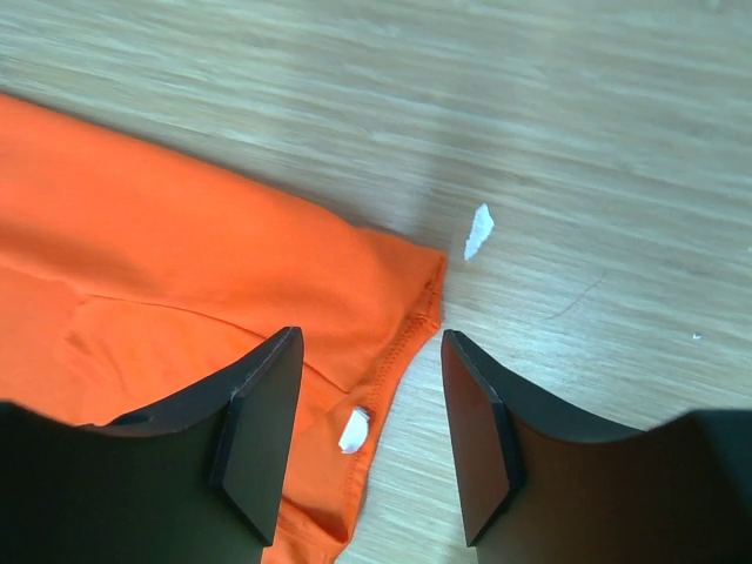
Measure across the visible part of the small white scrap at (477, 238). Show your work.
True span ≈ 2.6 cm
Edges: (472, 256), (488, 207)
Span in pixels = √((488 − 472)² + (256 − 207)²) = 52 px
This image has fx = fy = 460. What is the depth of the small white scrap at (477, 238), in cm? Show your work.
Depth = focal length × true span / span in pixels = 460 × 2.6 / 52 = 23.0 cm
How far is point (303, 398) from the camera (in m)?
0.271
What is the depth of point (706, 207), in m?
0.213
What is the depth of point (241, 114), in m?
0.252
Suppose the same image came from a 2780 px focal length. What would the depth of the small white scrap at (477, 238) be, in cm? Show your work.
Depth = focal length × true span / span in pixels = 2780 × 2.6 / 52 = 139.0 cm
